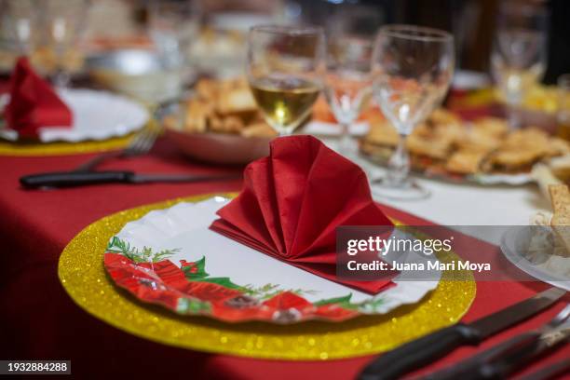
How long is the empty wine glass @ 408,92 physically, in millimetres? Leave out the unit. -> 175
Quick check: width of the empty wine glass @ 408,92, in millimetres? Leave out the unit. -> 72
Check the length of the gold charger plate in background @ 246,334. (in millimetres) Leave out the unit. -> 280
how big is the white dinner plate @ 231,272 lengthwise
(in millimetres) Leave out the unit. -> 243
please estimate depth for the white dinner plate @ 231,272
(in millimetres) Leave out the unit. -> 707
Seen from the camera, which is farther off, the gold charger plate in background @ 246,334 or the folded red napkin @ 302,207? -> folded red napkin
